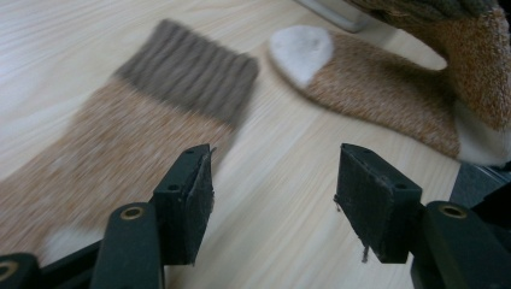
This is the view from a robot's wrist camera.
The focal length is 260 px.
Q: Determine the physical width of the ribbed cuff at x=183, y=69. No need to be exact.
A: 0.08 m
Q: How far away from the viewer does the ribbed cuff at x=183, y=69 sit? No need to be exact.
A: 0.17 m
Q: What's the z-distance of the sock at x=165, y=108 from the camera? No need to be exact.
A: 0.16 m
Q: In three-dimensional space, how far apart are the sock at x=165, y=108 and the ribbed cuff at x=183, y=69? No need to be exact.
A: 0.03 m
